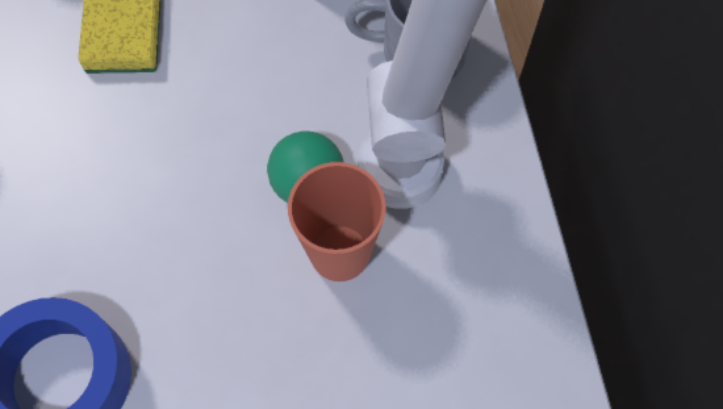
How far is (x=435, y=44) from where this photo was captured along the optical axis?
1.938ft

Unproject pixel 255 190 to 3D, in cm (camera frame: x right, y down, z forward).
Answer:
(-9.4, -1.3, 82.6)

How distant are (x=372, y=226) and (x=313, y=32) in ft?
0.762

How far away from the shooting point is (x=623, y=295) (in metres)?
1.296

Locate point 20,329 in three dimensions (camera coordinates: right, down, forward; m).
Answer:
(-0.266, 0.098, 0.735)

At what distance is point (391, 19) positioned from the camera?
797 mm

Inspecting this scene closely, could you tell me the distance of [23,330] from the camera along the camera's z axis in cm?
74.0

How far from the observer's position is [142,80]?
0.867 metres

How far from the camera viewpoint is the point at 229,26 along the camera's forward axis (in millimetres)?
888

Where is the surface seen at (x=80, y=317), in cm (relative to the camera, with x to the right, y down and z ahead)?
(-22.0, 8.9, 73.5)

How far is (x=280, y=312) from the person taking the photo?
0.785 m

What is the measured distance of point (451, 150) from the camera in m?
0.841

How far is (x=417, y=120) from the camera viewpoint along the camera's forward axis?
2.258 feet
